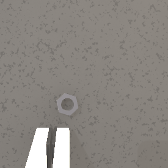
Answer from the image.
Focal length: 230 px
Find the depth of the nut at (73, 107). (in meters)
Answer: 0.15 meters, roughly.
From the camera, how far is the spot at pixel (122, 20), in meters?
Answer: Somewhere near 0.17 meters.
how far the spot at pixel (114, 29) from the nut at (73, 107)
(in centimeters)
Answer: Around 6 centimeters, point to point.
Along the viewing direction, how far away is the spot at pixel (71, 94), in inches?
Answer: The depth is 6 inches.
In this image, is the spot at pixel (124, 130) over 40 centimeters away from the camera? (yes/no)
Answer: No.
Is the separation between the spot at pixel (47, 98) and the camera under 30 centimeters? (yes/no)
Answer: Yes.
